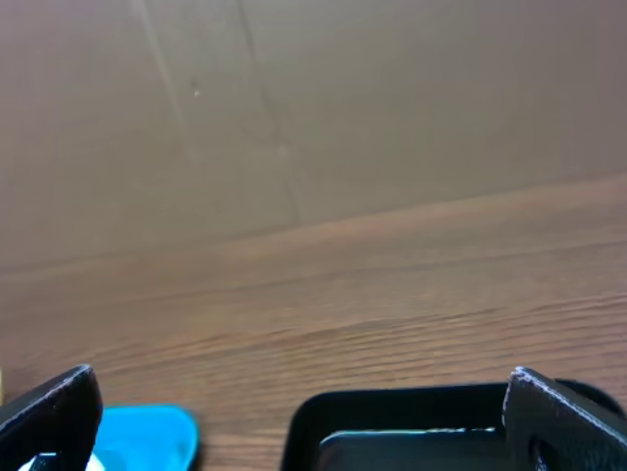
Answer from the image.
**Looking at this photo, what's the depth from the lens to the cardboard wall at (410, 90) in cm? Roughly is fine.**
~56 cm

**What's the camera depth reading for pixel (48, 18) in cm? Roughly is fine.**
~59 cm

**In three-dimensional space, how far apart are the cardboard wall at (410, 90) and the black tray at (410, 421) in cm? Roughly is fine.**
~42 cm

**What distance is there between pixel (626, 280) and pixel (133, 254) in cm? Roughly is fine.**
~69 cm

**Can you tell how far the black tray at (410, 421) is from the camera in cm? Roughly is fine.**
~29 cm

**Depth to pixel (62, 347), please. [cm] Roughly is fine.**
~51 cm

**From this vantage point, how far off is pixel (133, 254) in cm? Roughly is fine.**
~73 cm

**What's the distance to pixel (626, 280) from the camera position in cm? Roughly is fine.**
~38 cm

